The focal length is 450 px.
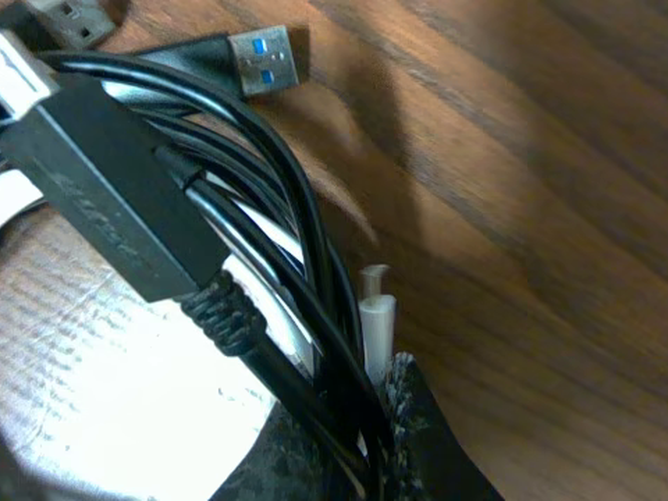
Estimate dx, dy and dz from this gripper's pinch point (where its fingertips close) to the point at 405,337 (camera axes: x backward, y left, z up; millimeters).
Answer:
(-7, -14, 15)

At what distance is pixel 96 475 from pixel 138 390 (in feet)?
0.08

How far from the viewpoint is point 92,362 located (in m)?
0.11

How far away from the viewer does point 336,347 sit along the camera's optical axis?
0.08 meters

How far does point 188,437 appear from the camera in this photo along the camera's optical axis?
0.11 m

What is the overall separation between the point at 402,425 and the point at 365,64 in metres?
0.07

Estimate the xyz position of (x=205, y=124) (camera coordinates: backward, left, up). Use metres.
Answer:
(-0.098, 0.028, 0.027)

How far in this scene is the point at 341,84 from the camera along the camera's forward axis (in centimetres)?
10.1

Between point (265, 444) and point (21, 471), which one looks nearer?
point (265, 444)

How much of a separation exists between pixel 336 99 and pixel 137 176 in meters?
0.05

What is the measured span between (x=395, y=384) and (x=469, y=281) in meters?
0.03

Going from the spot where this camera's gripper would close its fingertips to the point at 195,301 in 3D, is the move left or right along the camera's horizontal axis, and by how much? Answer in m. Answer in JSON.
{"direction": "left", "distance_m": 0.022}

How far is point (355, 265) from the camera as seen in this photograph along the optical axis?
0.10 m

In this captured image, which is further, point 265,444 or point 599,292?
point 599,292

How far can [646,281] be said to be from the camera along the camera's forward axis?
0.10 metres

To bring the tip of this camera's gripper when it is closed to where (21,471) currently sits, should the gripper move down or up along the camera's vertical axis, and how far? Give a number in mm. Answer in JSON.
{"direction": "down", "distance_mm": 18}

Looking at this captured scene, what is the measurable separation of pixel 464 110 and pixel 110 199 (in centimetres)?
7.5

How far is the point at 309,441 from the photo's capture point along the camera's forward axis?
64 mm

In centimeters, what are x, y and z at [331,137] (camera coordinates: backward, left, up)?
(-10.1, 0.0, 2.5)

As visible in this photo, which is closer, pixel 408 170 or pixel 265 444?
pixel 265 444

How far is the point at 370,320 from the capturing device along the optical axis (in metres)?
0.09

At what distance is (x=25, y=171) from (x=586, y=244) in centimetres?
10.6

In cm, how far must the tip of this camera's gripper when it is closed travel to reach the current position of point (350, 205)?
4.5

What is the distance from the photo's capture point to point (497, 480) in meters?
0.10

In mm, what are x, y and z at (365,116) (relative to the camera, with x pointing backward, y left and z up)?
(-101, -7, 30)
